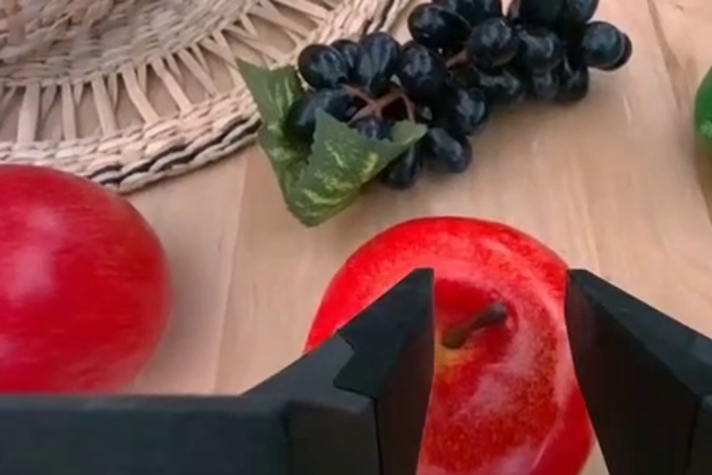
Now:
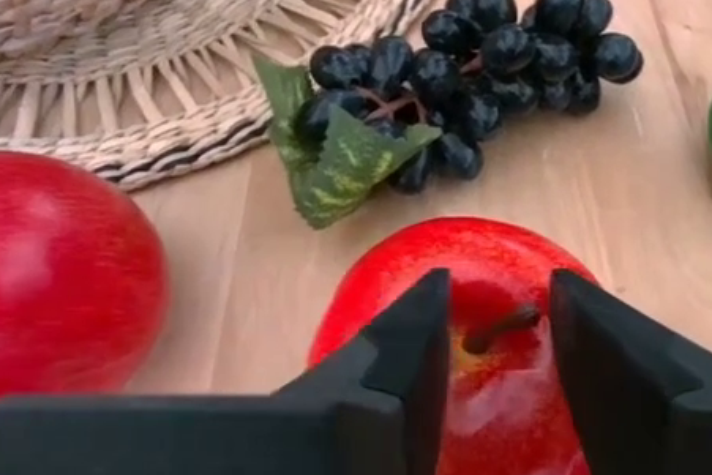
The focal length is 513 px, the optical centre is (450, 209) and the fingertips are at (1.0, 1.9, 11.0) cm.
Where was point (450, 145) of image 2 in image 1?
[438, 140]
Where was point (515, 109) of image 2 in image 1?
[503, 101]
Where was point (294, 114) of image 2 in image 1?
[283, 115]
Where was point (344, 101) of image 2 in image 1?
[332, 102]
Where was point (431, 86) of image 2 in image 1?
[418, 82]
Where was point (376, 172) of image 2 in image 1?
[363, 172]
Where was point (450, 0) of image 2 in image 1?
out of view
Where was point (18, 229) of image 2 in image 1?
[22, 244]
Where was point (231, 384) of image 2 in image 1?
[233, 380]
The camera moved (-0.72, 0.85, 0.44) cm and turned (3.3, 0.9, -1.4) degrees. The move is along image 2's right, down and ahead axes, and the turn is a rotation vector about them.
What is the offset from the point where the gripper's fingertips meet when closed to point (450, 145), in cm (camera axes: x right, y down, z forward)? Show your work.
In image 1: (438, 140)
Lens distortion: small
Corrected for the turn = (438, 140) rotated by (-3.3, -0.9, 1.4) degrees = (431, 169)
Disparity in y = 169 - 145 = 24 px
Pixels from centre = 169 - 209 = -40 px
Depth = (focal length · move down - pixels from centre · move ahead) / disparity = (513 · 0.85 - (-40) · 0.44) / 24 = (436.05 - (-17.6)) / 24 = 453.65 / 24 = 18.9 cm
Right of the camera = (x - centre x) · depth / focal length = (450 - 450) · 18.9 / 513 = 0.0 cm
Down from the camera = (y - centre y) · depth / focal length = (145 - 209) · 18.9 / 513 = -2.4 cm
Offset = (right, down, depth) - fingertips = (0.0, -2.4, 18.9) - (1.0, 1.9, 11.0) = (-1.0, -4.3, 7.9) cm
Is that point where the fingertips would close? no
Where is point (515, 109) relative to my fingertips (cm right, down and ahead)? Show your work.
In image 1: (503, 101)
Lens distortion: small
Corrected for the turn = (503, 101) rotated by (-3.3, -0.9, 1.4) degrees = (497, 133)
Disparity in y = 133 - 109 = 24 px
Pixels from centre = 133 - 209 = -76 px
Depth = (focal length · move down - pixels from centre · move ahead) / disparity = (513 · 0.85 - (-76) · 0.44) / 24 = (436.05 - (-33.44)) / 24 = 469.49 / 24 = 19.6 cm
Right of the camera = (x - centre x) · depth / focal length = (515 - 450) · 19.6 / 513 = 2.5 cm
Down from the camera = (y - centre y) · depth / focal length = (109 - 209) · 19.6 / 513 = -3.8 cm
Offset = (right, down, depth) - fingertips = (2.5, -3.8, 19.6) - (1.0, 1.9, 11.0) = (1.5, -5.7, 8.6) cm
Is that point where the fingertips would close? no
